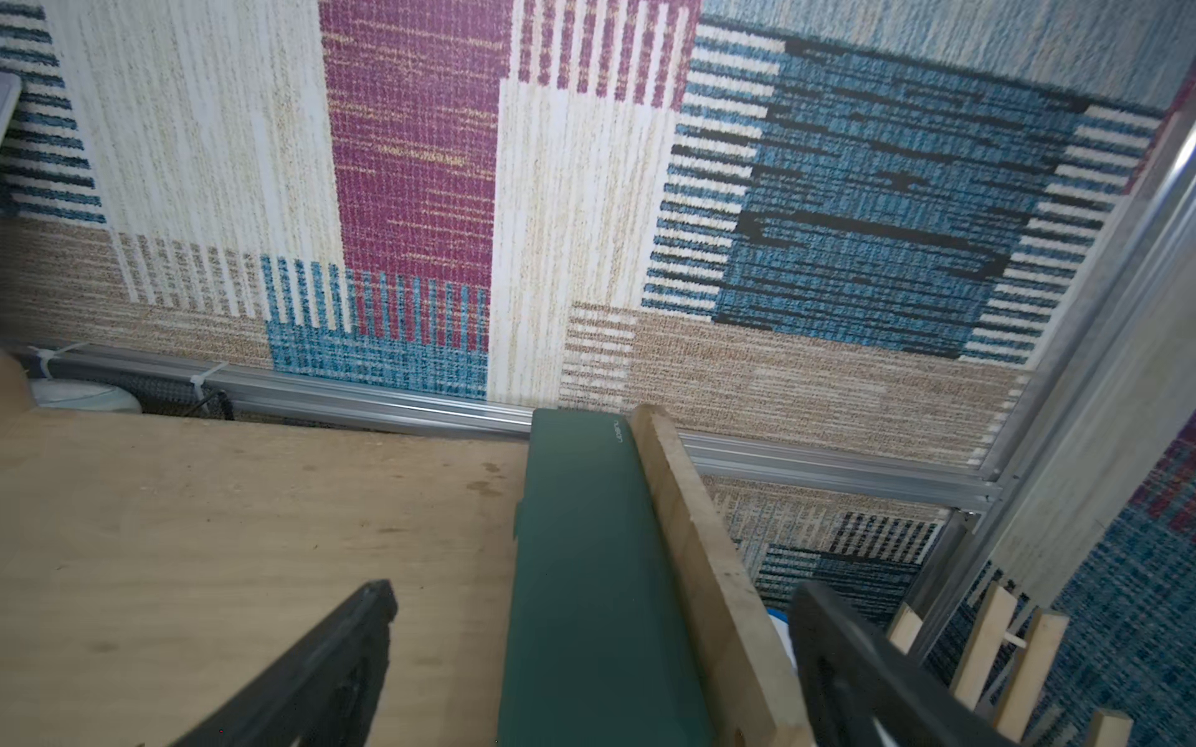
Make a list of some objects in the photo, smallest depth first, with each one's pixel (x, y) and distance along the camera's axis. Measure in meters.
- wooden plank: [754, 698], 0.125 m
- wooden plank: [151, 567], 0.181 m
- wooden plank: [1031, 665], 0.328 m
- wooden plank: [996, 613], 0.343 m
- metal frame: [250, 389], 0.395 m
- patterned rug: [869, 550], 0.526 m

